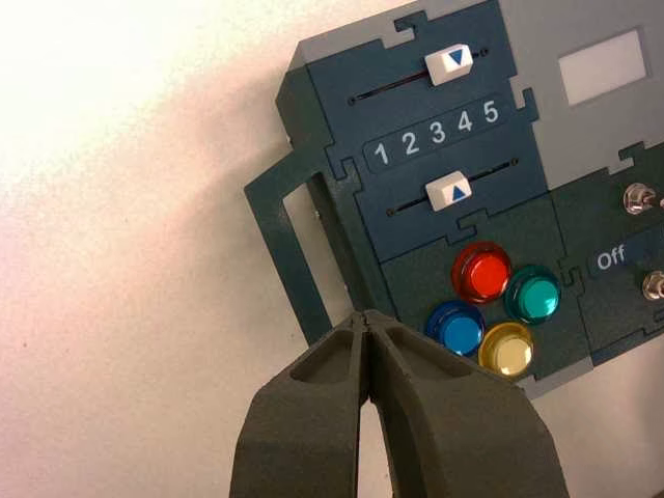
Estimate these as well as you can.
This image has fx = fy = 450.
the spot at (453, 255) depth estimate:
23.5 centimetres
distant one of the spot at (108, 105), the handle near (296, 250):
The spot at (108, 105)
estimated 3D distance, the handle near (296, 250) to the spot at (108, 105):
15.8 centimetres
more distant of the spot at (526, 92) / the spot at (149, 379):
The spot at (149, 379)
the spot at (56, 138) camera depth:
27.2 centimetres
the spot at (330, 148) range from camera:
21.4 centimetres
